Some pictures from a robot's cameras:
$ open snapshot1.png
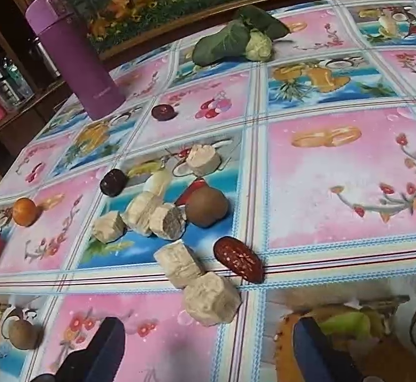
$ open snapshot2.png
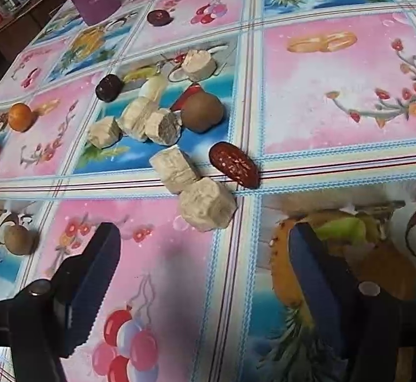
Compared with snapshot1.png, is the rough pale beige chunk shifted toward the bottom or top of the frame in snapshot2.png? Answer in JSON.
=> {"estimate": "top"}
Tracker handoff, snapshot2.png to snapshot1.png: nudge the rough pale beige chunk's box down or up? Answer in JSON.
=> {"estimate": "down"}
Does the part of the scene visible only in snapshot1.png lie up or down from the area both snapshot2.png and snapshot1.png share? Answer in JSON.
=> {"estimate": "up"}
